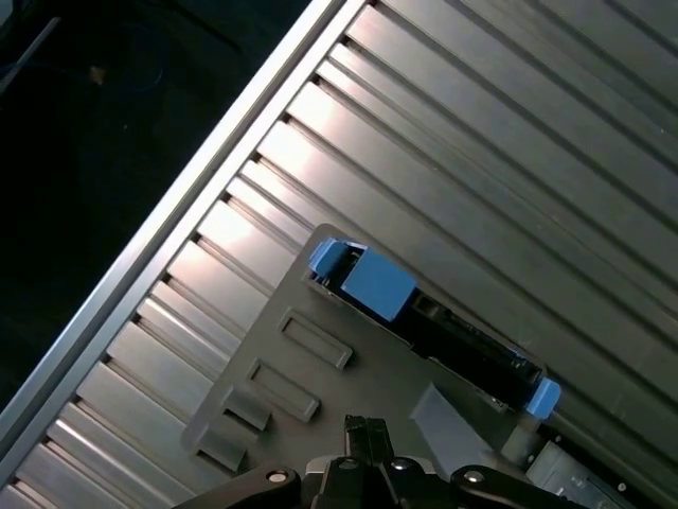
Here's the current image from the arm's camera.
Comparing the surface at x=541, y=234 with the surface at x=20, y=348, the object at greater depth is the surface at x=20, y=348.
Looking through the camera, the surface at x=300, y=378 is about 32.3cm away.
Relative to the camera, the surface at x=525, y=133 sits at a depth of 33.7cm.
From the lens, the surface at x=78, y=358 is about 32.7cm away.
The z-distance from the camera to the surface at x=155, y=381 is 32.8cm.
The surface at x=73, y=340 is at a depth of 32.6cm.
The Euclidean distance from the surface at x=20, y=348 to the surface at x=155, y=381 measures 111.1cm.
